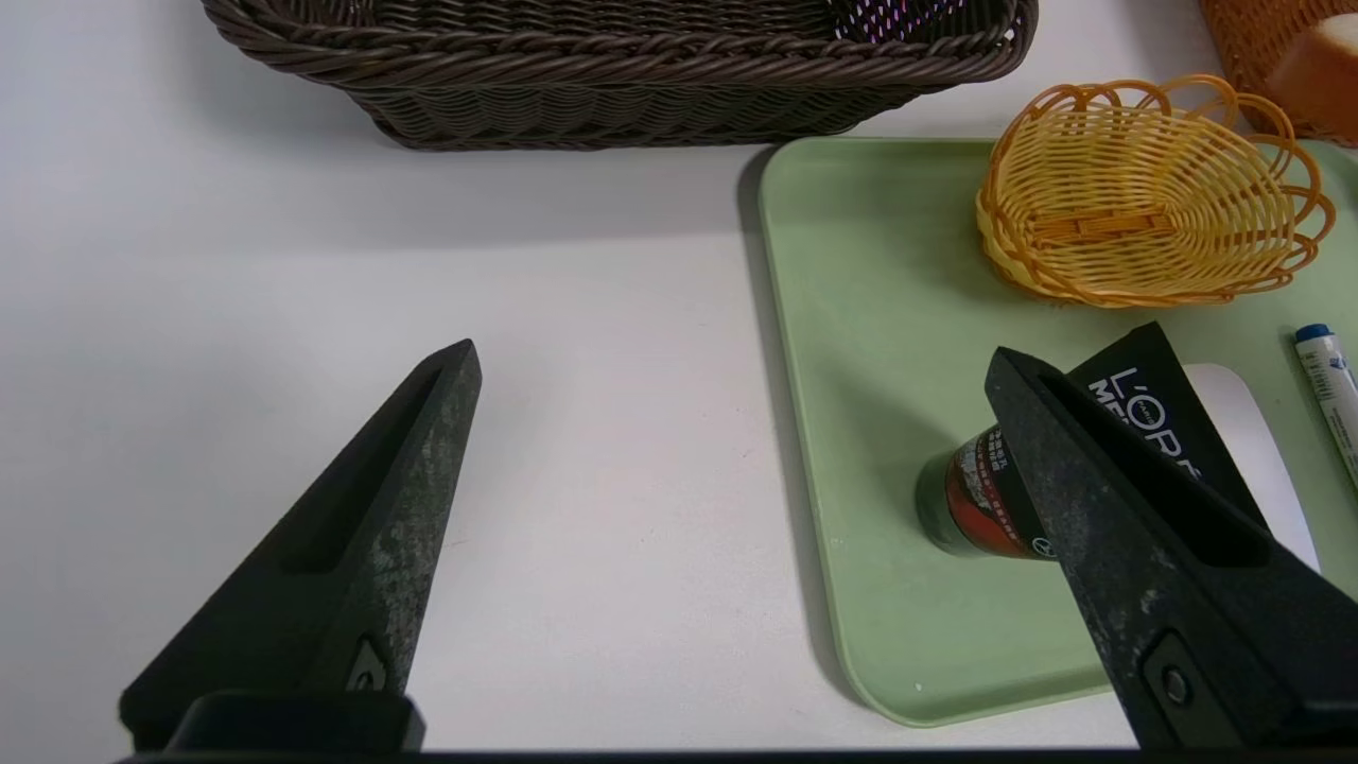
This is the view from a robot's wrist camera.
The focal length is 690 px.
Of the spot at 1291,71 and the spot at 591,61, the spot at 1291,71 is lower.
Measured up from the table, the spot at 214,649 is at 20.9 centimeters.
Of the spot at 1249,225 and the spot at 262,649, the spot at 1249,225 is lower.
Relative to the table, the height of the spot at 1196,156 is 3.3 centimeters.
